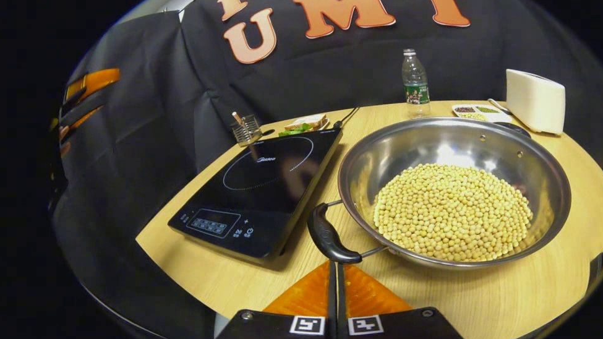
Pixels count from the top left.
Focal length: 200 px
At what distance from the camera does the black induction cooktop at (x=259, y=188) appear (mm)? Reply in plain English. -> The black induction cooktop at (x=259, y=188) has a depth from the camera of 292 mm.
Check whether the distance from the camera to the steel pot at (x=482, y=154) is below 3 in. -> No
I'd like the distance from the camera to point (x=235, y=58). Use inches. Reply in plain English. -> In camera coordinates, point (x=235, y=58) has a depth of 29.6 in.
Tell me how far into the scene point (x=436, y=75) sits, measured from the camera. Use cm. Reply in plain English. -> From where the picture was taken, point (x=436, y=75) is about 51.0 cm away.
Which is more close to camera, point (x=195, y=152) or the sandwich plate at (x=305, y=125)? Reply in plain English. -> Looking at point (x=195, y=152) and the sandwich plate at (x=305, y=125), what sits nearer the lens is the sandwich plate at (x=305, y=125).
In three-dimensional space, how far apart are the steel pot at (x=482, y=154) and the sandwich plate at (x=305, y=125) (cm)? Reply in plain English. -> Going straight from the steel pot at (x=482, y=154) to the sandwich plate at (x=305, y=125) covers 40.3 cm.
